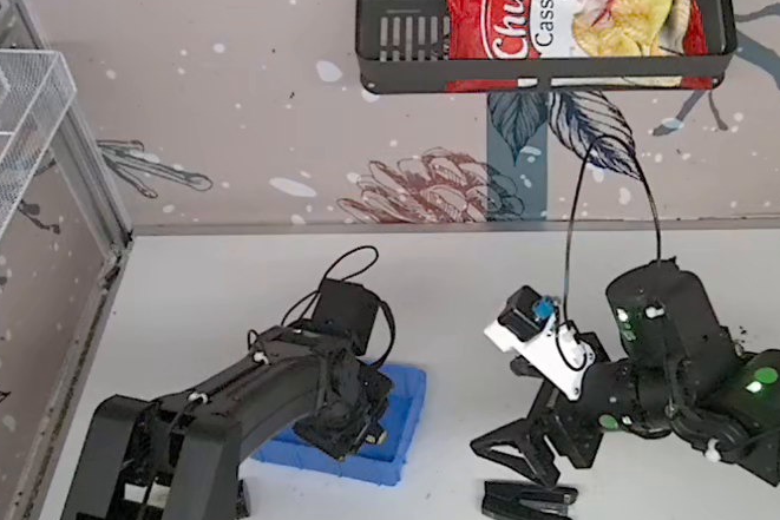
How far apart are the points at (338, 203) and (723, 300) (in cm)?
56.1
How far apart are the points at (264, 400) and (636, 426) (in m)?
0.28
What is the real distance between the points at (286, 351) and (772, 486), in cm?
39.1
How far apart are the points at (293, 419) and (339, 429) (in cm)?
20.8
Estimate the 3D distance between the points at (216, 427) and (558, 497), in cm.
49.6
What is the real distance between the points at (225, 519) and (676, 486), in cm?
57.4
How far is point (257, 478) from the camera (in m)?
0.99
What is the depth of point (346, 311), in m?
0.82
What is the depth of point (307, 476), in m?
0.99
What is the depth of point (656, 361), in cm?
62.1
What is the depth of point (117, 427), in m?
0.54
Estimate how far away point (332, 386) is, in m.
0.75
